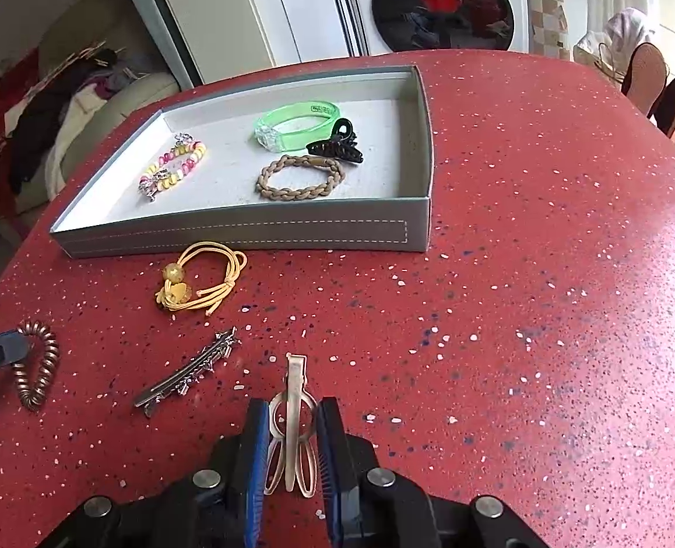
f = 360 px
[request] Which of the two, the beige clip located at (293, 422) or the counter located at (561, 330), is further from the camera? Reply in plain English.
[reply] Between the beige clip located at (293, 422) and the counter located at (561, 330), the one lying at greater depth is the counter.
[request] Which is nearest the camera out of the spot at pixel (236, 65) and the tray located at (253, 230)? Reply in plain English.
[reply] The nearer to the camera, of the spot at pixel (236, 65) and the tray located at (253, 230), is the tray located at (253, 230).
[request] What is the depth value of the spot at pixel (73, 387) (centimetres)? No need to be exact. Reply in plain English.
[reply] Relative to the camera, the spot at pixel (73, 387) sits at a depth of 17 centimetres.
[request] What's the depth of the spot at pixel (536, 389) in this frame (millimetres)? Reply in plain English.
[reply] Seen from the camera, the spot at pixel (536, 389) lies at a depth of 131 millimetres.
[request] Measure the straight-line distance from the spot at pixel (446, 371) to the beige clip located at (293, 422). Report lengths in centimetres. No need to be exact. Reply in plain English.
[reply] A string stretched from the spot at pixel (446, 371) to the beige clip located at (293, 422) would measure 7 centimetres.
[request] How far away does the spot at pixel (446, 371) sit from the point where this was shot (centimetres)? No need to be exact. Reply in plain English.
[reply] The camera sees the spot at pixel (446, 371) at a depth of 14 centimetres.
